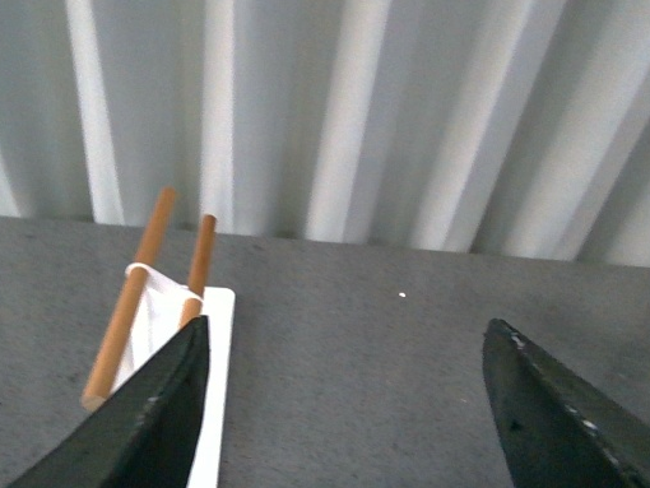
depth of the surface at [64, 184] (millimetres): 664
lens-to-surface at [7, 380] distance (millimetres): 438
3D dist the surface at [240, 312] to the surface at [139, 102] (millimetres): 270
